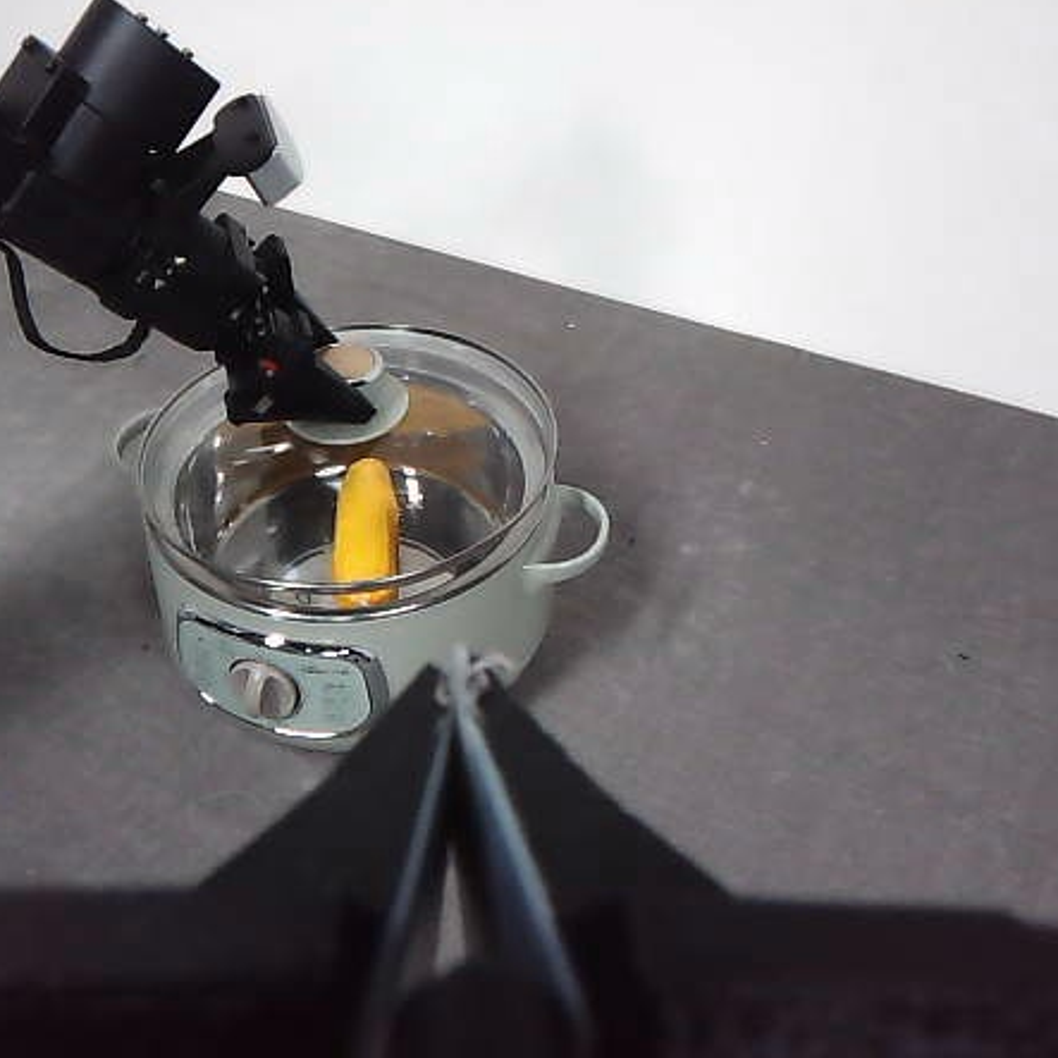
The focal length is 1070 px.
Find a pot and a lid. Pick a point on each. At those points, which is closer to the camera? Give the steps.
Pot: pixel (299, 653), depth ≈ 55.0 cm
Lid: pixel (242, 497), depth ≈ 69.1 cm
Depths: 55.0 < 69.1
Closer to the camera: pot
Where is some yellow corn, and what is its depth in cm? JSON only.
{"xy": [364, 555], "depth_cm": 62.8}
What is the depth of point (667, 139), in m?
0.884
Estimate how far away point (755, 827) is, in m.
0.606
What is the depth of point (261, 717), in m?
0.574
